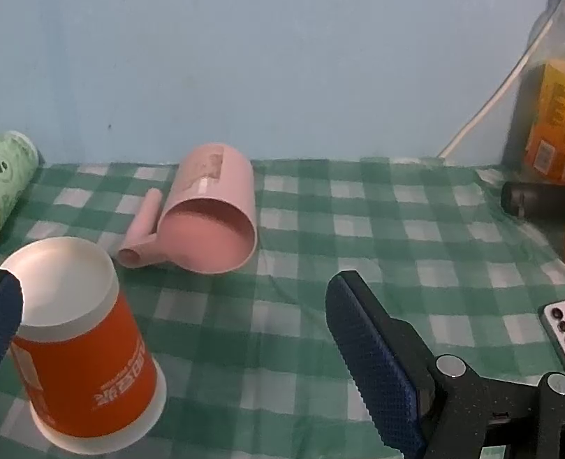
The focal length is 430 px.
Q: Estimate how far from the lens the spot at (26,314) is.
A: Looks like 15.3 cm.
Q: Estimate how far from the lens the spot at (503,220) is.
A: Looks like 40.5 cm.
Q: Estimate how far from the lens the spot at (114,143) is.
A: Looks like 43.0 cm.
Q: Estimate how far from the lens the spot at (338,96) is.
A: Looks like 42.5 cm.
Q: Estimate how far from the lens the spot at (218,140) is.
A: Looks like 44.2 cm.
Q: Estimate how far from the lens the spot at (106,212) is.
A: Looks like 37.8 cm.
